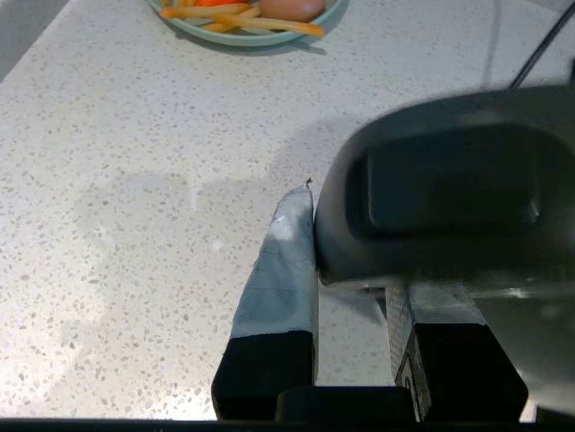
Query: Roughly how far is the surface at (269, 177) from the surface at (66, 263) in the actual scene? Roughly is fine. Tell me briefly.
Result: About 157 millimetres, straight-line.
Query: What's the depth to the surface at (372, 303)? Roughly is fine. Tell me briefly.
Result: Close to 279 millimetres.
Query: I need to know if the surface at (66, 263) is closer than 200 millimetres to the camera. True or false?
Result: false
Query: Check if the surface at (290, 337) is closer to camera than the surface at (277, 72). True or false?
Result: true
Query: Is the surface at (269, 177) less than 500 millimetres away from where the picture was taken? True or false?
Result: true
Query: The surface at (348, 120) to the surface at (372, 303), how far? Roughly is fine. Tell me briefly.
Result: Somewhere around 159 millimetres.
